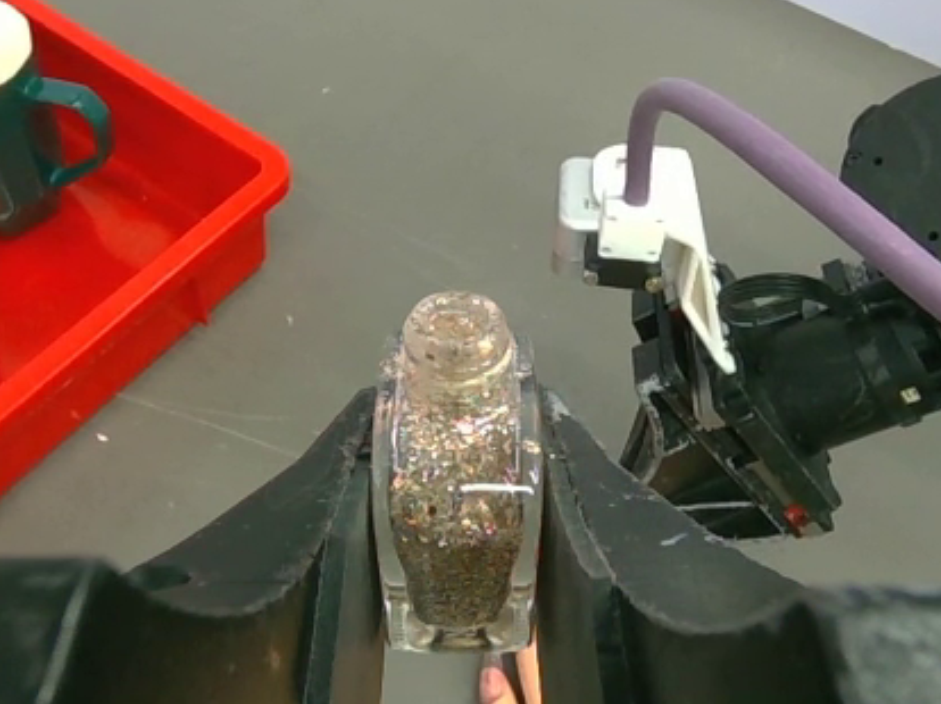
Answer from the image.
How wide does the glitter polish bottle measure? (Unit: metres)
From the image, the width of the glitter polish bottle is estimated at 0.020m.
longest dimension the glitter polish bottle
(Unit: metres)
The longest measurement of the glitter polish bottle is around 0.046m.
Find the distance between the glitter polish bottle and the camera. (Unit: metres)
The distance from the camera to the glitter polish bottle is 0.105m.
